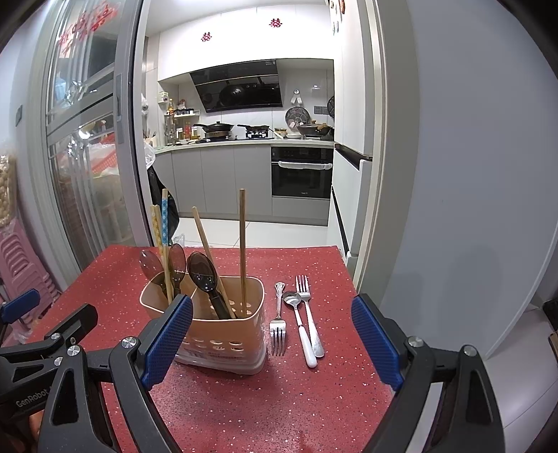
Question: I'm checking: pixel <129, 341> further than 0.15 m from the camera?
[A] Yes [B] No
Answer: B

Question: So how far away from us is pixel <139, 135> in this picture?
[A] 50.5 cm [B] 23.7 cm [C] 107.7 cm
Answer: A

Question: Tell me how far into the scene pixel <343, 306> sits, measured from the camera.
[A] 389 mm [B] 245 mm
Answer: A

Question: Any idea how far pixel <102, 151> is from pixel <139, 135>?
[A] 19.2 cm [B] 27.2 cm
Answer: B

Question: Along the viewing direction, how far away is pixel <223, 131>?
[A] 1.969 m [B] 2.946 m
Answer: A

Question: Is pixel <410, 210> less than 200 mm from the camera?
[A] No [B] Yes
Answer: A

